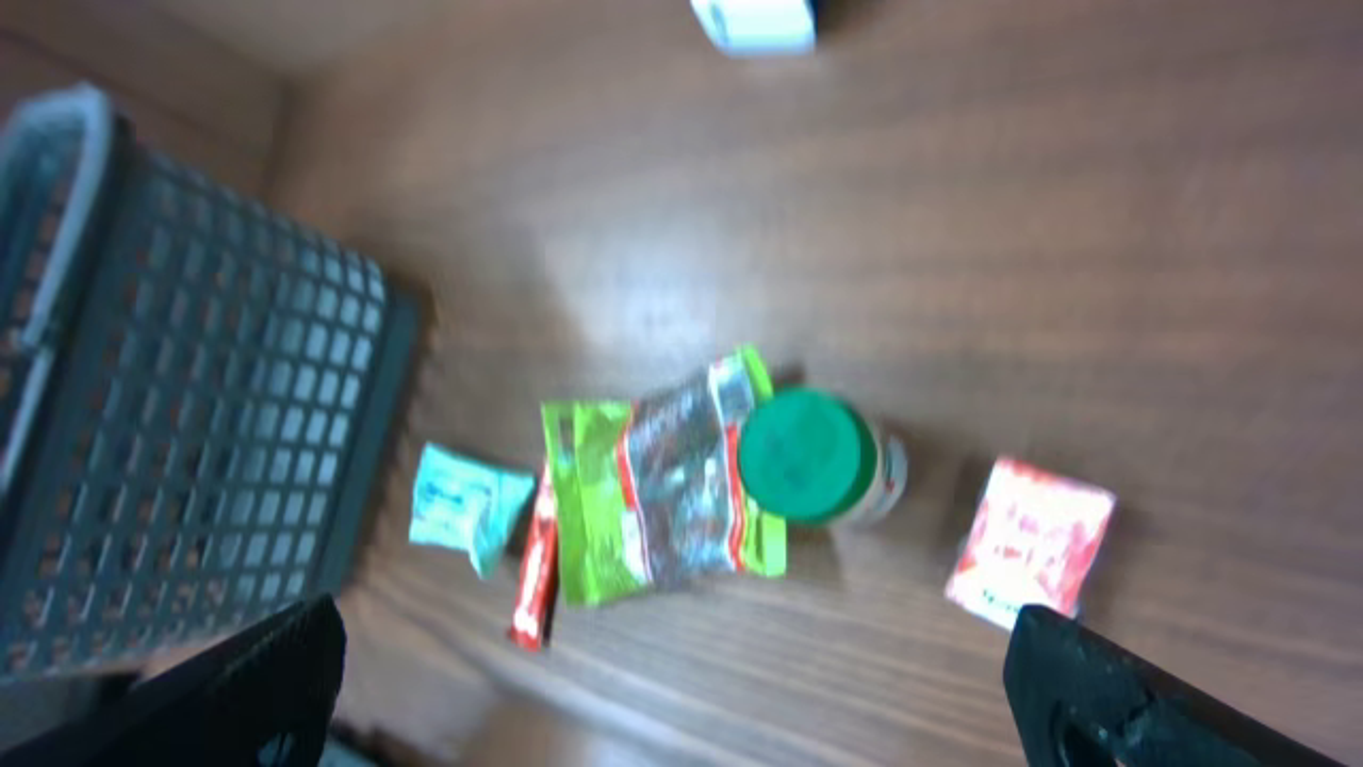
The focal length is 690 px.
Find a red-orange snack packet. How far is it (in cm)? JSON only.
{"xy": [1044, 514], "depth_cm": 32.1}
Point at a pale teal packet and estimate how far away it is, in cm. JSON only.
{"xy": [471, 497], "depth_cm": 54.0}
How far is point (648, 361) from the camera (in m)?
0.506
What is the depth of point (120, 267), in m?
0.449
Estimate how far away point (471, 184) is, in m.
0.672
